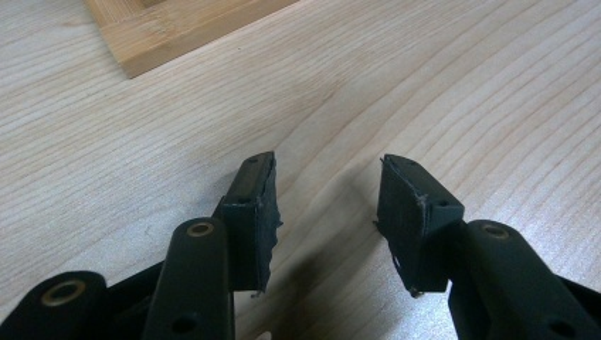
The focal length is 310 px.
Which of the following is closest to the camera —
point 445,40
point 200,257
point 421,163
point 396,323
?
point 200,257

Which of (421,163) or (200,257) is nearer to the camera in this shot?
(200,257)

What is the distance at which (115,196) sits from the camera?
0.111 m

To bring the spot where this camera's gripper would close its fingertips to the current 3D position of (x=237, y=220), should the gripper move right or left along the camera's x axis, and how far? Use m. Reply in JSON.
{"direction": "left", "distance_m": 0.024}

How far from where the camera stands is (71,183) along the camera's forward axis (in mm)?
112

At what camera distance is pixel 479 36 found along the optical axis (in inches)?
5.64

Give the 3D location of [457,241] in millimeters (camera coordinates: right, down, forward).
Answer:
(36, 16, 70)

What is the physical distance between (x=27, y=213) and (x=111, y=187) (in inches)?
1.13

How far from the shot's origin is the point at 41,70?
0.128m

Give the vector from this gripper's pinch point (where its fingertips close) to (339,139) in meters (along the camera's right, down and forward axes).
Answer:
(0.006, -0.020, 0.008)

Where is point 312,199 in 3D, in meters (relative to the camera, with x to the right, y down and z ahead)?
(0.004, 0.010, 0.113)

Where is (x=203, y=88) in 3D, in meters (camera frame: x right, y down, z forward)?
(-0.040, -0.034, 0.128)

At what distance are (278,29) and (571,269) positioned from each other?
14.8 cm

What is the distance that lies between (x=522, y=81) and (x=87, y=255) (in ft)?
0.611

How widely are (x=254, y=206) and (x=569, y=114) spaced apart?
14.1cm

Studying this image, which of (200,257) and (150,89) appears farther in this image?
(150,89)

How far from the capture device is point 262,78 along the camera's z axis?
131 mm

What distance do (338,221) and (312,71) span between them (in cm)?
6.6

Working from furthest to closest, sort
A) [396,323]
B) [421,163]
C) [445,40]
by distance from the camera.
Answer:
[445,40] > [421,163] > [396,323]

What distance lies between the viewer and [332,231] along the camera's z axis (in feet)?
0.357

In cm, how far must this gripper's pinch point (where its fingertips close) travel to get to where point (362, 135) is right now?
2.8

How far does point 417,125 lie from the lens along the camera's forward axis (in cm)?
12.5

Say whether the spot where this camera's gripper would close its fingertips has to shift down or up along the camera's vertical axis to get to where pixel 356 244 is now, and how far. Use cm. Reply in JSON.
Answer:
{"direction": "down", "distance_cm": 1.8}

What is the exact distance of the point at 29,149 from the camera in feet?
0.380

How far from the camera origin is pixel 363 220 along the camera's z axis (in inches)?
4.35

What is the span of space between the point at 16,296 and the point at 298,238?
0.092 metres

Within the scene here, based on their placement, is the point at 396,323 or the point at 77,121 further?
the point at 77,121
